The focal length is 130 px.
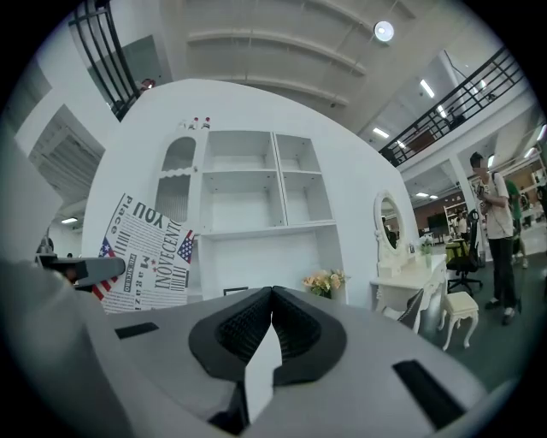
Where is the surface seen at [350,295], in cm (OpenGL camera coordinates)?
(59.4, -57.6, -83.9)

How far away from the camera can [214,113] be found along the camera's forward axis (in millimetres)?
912

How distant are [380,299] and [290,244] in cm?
93.2

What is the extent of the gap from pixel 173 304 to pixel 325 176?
0.868 m

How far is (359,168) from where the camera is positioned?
124.0cm

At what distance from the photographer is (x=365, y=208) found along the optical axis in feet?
3.597

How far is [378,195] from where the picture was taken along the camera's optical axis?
1.163 meters

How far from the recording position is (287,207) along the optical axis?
2.078 feet

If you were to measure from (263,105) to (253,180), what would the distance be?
1.108 meters

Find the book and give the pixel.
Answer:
(146, 257)

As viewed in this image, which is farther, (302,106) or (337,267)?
(302,106)

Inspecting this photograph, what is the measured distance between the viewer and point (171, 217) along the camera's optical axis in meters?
0.487

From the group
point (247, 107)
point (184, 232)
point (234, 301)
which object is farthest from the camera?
point (247, 107)

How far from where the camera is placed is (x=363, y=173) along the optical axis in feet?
4.061

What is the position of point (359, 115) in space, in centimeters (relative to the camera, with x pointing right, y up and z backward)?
(323.5, 409.0, -354.2)

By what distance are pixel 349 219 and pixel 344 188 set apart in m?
0.295

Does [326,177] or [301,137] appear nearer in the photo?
[301,137]

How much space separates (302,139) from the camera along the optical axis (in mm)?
800
